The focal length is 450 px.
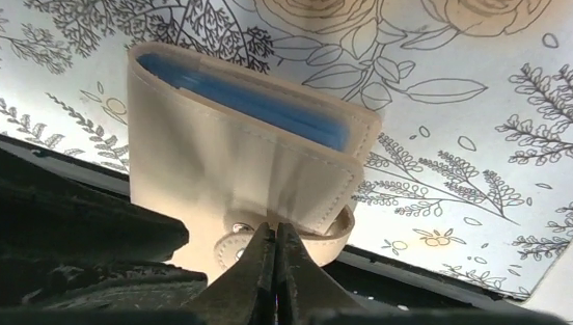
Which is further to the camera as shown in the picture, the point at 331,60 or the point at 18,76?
the point at 18,76

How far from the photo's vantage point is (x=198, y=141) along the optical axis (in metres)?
0.136

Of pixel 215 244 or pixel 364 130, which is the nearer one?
pixel 364 130

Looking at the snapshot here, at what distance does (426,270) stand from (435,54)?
0.351 feet

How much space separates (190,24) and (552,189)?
12.1 centimetres

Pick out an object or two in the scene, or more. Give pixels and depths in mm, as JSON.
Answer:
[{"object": "wallet", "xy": [240, 147], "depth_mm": 132}]

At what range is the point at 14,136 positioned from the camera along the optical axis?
7.44 inches

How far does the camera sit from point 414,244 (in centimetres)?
17.6

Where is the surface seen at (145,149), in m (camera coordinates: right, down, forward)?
(-0.046, -0.004, 0.147)

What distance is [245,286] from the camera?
9.2 centimetres

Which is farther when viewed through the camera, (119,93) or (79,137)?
(79,137)

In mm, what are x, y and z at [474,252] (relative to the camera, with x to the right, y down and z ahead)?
(72, 34, 170)

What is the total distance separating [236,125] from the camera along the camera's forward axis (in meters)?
0.128

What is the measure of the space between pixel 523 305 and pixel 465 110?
0.350 feet

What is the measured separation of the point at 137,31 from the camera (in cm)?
13.6

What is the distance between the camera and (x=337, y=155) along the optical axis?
12.6cm

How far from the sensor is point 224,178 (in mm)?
142

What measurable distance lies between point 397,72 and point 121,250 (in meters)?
0.093
